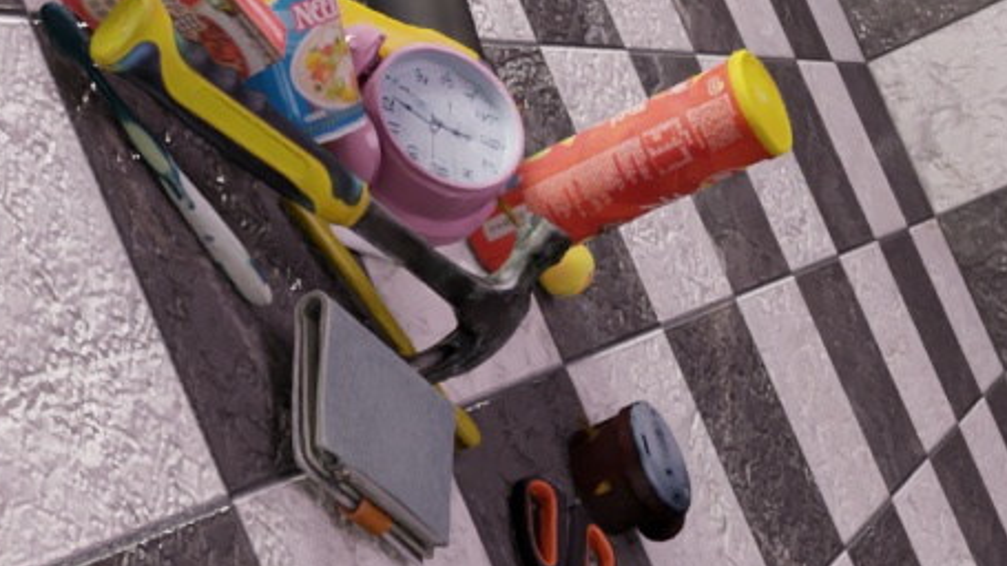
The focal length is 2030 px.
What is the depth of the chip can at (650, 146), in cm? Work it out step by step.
Edge pixels: (470, 244), (779, 91)
True size across the line of sight ≈ 22.5 cm
Size in pixels = √((779 − 470)² + (244 − 91)²) = 345 px
Distance from the camera = focal length × true size / size in pixels = 2030 × 22.5 / 345 = 132.4 cm
